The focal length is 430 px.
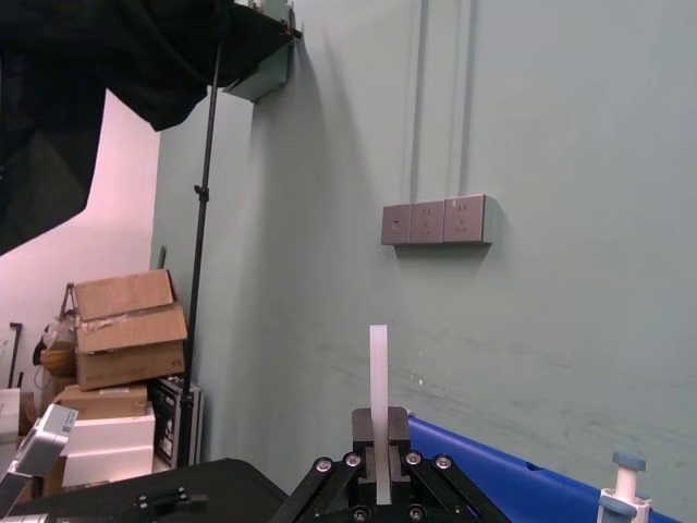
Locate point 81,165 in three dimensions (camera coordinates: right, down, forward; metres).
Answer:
(-0.753, -0.286, 1.177)

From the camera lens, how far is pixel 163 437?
1.674 m

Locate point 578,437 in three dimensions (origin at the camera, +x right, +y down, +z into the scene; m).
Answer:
(0.347, 0.260, 0.653)

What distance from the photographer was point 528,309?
0.727 metres

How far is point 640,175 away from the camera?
0.611 meters

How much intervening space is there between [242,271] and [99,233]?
1.291 m

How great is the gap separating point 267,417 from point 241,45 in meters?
1.114

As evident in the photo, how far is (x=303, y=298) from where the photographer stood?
1.244 meters

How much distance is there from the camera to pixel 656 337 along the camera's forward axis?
585 millimetres

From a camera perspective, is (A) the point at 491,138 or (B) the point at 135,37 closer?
(A) the point at 491,138

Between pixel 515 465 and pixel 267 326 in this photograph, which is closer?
pixel 515 465

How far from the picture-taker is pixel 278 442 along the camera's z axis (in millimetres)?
1303

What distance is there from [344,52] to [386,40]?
16.5 cm

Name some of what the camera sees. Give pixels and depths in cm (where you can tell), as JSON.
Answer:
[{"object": "stirring rod", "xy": [378, 393]}, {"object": "black cloth", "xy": [99, 65], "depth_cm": 110.8}]

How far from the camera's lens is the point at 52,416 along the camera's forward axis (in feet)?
1.153

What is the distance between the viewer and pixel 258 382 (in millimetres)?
1420

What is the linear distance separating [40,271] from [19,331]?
319 millimetres
